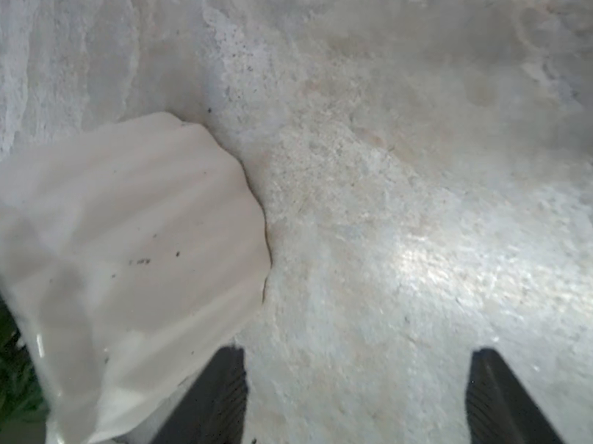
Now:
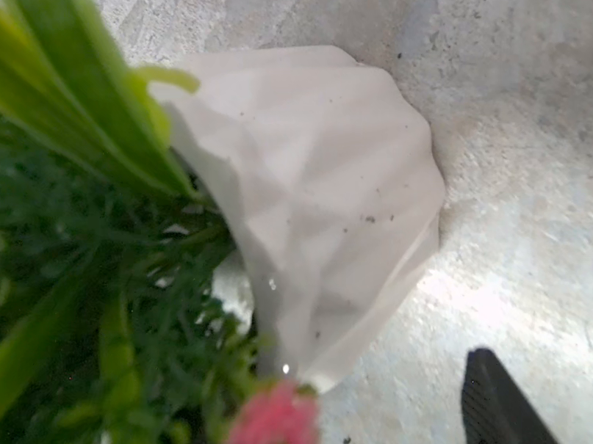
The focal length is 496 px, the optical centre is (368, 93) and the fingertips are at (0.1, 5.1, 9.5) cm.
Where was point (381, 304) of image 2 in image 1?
[179, 329]
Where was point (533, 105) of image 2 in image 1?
[302, 134]
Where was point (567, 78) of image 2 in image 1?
[318, 108]
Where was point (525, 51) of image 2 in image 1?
[286, 91]
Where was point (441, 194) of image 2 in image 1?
[260, 219]
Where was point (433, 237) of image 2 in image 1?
[260, 256]
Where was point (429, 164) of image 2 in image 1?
[242, 197]
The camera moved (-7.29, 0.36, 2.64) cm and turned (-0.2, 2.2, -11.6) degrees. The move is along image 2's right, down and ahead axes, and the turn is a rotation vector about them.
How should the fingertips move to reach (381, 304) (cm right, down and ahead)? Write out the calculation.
In image 1: (179, 329)
Lens distortion: small
With the camera's turn undone = (179, 329) rotated by (0.2, -2.2, 11.6) degrees = (113, 286)
Shift in x = 113 - 381 = -268 px
Pixels from centre = 113 - 368 = -255 px
Depth = (focal length * move right - pixels from centre * move ahead) / shift = (496 * (-7.29) - (-255) * 2.64) / (-268) = (-3615.84 - (-673.2)) / (-268) = -2942.64 / (-268) = 11.0 cm
Right of the camera: about 0.3 cm
Down from the camera: about 4.4 cm
From the fingertips = (right, down, depth) - fingertips = (0.3, 4.4, 11.0) - (0.1, 5.1, 9.5) = (0.2, -0.7, 1.5) cm
Between the fingers? no
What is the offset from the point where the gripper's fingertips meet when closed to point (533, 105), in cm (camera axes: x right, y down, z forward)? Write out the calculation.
In image 1: (302, 134)
Lens distortion: small
With the camera's turn undone = (302, 134) rotated by (0.2, -2.2, 11.6) degrees = (276, 116)
Shift in x = 276 - 533 = -257 px
Pixels from centre = 276 - 368 = -92 px
Depth = (focal length * move right - pixels from centre * move ahead) / shift = (496 * (-7.29) - (-92) * 2.64) / (-257) = (-3615.84 - (-242.88)) / (-257) = -3372.96 / (-257) = 13.1 cm
Right of the camera = (x - centre x) * depth / focal length = (533 - 368) * 13.1 / 496 = 4.4 cm
Down from the camera = (y - centre y) * depth / focal length = (105 - 93) * 13.1 / 496 = 0.3 cm
From the fingertips = (right, down, depth) - fingertips = (4.4, 0.3, 13.1) - (0.1, 5.1, 9.5) = (4.3, -4.8, 3.6) cm
Between the fingers? no
